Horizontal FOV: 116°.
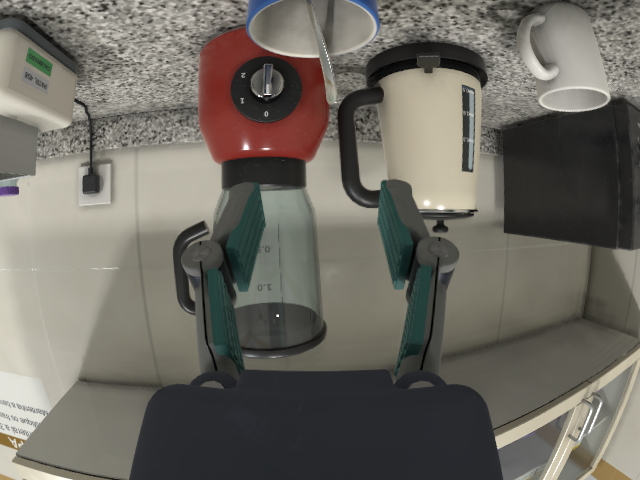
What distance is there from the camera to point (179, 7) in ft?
0.75

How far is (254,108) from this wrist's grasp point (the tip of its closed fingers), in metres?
0.20

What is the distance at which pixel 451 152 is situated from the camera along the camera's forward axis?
34.9 cm

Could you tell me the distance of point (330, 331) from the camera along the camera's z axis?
2.227ft

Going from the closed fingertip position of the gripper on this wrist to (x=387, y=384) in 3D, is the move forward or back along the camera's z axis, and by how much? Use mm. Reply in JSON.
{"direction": "back", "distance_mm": 78}

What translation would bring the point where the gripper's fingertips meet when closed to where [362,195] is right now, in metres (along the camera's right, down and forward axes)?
(0.053, -0.046, 0.252)

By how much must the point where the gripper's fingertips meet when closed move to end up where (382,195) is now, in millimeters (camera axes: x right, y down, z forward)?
(27, -10, -2)

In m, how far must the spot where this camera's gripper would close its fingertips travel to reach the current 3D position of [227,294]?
0.05

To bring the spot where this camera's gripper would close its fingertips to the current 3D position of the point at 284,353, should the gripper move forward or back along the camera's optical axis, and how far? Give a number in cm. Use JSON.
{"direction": "forward", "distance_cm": 19.0}

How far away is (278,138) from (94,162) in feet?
1.62

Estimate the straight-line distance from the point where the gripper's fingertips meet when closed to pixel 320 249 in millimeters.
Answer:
519

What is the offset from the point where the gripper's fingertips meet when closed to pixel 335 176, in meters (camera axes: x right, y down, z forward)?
(0.032, -0.122, 0.508)

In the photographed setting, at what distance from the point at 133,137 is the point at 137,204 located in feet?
0.45

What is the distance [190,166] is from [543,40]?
604 millimetres

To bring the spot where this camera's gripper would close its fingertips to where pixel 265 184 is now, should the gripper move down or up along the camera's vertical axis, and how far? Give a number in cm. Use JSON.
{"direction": "up", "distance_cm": 4.9}

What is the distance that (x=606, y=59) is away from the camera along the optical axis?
0.797 ft

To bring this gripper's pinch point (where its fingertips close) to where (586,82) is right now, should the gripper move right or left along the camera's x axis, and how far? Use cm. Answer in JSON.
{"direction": "right", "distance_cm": 23.1}

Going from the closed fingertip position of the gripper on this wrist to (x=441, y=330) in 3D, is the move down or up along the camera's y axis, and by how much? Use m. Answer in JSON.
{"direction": "down", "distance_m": 0.036}

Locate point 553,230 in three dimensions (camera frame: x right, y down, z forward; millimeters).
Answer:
(484, -20, 532)

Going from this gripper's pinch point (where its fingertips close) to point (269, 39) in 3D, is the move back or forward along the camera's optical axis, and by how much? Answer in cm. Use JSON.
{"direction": "forward", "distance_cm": 4.5}
